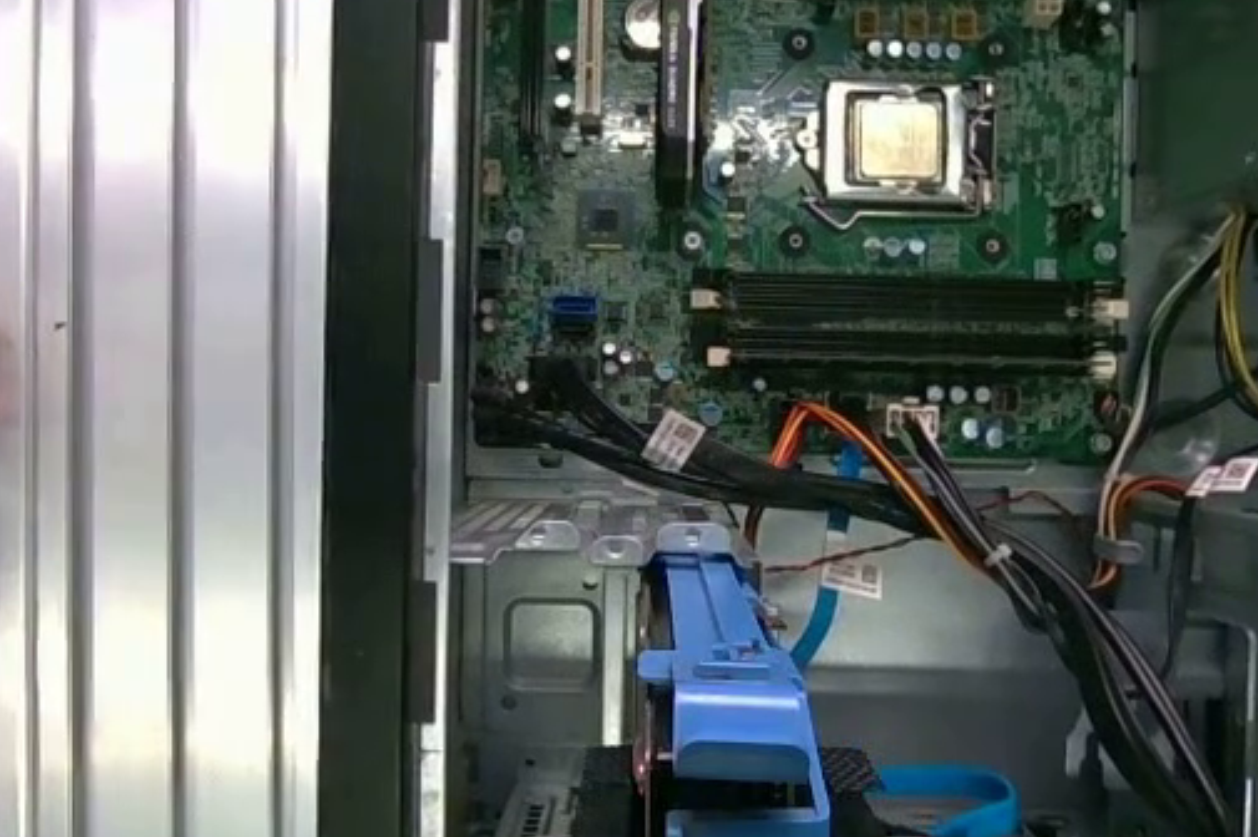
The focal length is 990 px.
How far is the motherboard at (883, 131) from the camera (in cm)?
37.9
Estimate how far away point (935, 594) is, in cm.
39.5
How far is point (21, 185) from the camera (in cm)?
39.1
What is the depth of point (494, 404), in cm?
34.3
